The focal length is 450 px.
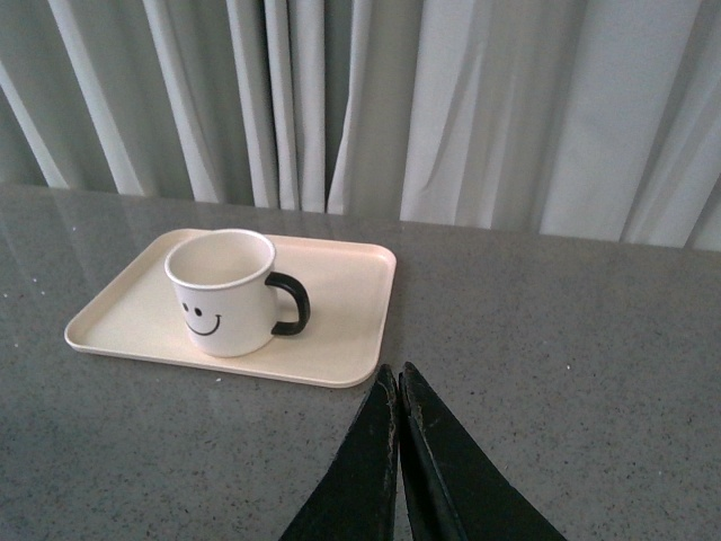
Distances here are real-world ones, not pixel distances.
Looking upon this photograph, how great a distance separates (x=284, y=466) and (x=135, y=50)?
57.8cm

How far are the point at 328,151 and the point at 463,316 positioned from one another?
0.294 m

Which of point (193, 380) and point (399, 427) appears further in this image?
point (193, 380)

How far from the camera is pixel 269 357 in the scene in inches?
16.27

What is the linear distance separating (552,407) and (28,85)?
0.794 metres

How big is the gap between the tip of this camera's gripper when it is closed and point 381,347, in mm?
330

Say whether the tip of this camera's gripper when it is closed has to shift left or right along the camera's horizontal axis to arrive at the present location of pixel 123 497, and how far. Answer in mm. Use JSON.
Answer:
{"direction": "left", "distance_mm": 172}

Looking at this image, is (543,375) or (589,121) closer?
(543,375)

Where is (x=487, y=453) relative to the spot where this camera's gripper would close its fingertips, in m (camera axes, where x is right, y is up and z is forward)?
(0.087, -0.111, 0.234)

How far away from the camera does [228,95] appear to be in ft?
1.998

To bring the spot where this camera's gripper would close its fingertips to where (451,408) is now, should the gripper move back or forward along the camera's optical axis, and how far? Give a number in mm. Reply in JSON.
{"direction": "forward", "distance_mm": 268}

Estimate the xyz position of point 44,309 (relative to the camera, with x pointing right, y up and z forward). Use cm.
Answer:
(-33.9, -3.6, 47.6)

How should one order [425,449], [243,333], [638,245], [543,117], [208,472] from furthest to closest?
[638,245]
[543,117]
[243,333]
[208,472]
[425,449]

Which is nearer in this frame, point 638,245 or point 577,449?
point 577,449

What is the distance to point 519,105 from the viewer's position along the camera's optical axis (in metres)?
0.517

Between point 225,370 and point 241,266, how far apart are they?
0.103 m

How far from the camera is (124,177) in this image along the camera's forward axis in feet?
2.279

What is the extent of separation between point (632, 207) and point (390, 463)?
601 mm

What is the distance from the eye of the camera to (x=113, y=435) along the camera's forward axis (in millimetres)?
347

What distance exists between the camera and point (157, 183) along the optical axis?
0.714 m

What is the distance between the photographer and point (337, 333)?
17.47 inches

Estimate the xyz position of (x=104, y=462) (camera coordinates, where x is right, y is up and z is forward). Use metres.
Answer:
(-0.190, -0.138, 0.328)

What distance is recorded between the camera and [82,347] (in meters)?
0.411

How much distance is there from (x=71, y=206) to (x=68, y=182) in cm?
8.1

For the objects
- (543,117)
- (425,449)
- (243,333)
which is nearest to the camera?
(425,449)

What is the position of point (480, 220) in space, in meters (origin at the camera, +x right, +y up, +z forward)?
(0.164, 0.076, 0.615)

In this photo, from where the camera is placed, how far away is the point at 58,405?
1.220ft
